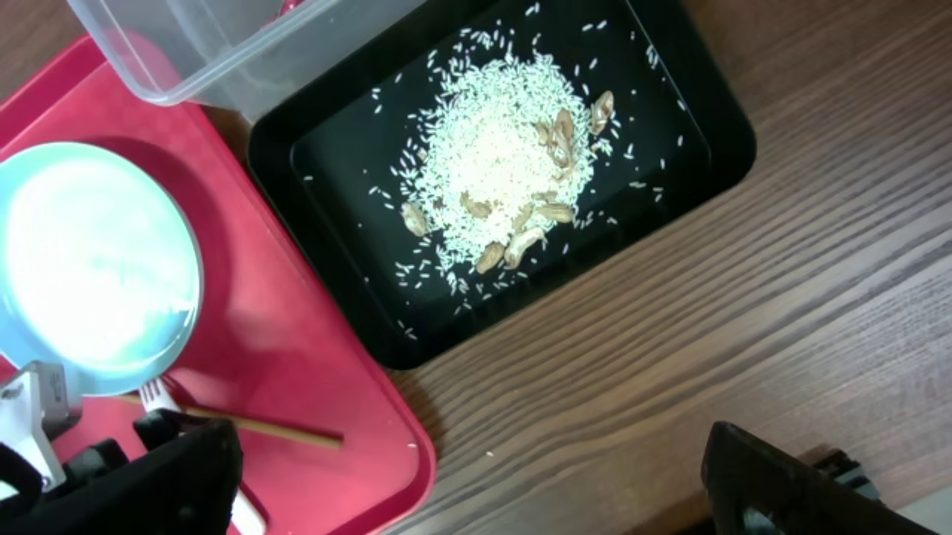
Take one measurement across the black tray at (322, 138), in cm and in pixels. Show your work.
Physical size ~ 27.6 cm
Edges: (303, 254), (692, 28)
Apparent size = sqrt((692 - 303)**2 + (254 - 28)**2) = 450 px
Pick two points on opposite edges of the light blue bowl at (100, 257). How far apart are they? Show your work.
Physical size ~ 18.2 cm
Edges: (101, 149), (101, 394)
Apparent size = 394 - 149 = 245 px
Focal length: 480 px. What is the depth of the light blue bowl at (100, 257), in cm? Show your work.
Depth = focal length * physical size / apparent size = 480 * 18.2 / 245 = 35.7 cm
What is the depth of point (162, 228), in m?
0.348
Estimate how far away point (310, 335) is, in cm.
35.7
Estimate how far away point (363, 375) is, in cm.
35.7
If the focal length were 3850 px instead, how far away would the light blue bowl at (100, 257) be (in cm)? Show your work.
Depth = focal length * physical size / apparent size = 3850 * 18.2 / 245 = 286.0 cm
